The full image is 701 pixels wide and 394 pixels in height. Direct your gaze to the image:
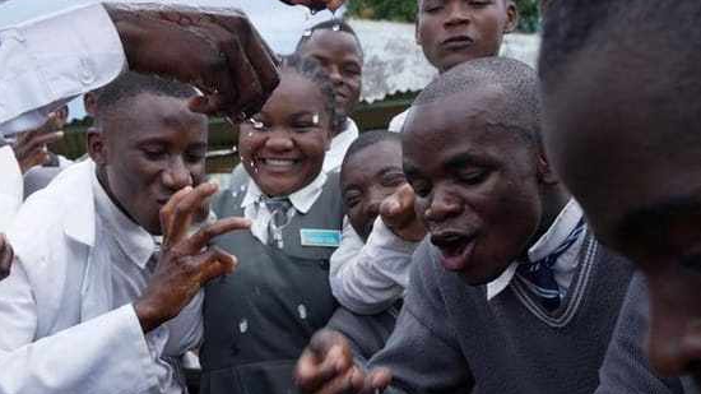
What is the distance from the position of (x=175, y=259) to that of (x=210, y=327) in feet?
2.43

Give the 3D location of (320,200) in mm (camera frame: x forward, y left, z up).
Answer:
(4296, 112, -15)

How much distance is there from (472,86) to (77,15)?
1308 mm

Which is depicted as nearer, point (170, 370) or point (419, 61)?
point (170, 370)

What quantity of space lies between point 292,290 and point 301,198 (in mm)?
571

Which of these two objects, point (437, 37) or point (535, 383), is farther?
point (437, 37)

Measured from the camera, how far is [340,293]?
3.87 meters

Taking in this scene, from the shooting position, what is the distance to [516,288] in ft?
9.68

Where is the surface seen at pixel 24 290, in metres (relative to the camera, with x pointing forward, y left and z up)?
(3.38, 0.96, -0.27)

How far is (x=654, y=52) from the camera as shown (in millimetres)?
1186

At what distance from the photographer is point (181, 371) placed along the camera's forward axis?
3.95 meters

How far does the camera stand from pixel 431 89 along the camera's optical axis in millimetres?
3146

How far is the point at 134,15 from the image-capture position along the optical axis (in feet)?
6.94

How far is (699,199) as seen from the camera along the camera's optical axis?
1.15m

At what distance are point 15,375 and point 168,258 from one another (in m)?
0.51

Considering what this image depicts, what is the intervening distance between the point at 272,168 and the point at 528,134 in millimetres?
1693

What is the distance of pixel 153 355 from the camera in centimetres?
324

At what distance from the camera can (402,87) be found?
1264 cm

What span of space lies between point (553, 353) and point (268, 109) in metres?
2.07

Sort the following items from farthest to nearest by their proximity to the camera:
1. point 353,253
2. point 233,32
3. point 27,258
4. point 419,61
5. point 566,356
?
point 419,61
point 353,253
point 27,258
point 566,356
point 233,32

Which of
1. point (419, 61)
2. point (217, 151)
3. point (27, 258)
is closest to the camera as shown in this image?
point (27, 258)

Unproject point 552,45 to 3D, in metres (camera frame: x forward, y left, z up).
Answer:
(1.32, -0.22, 0.16)
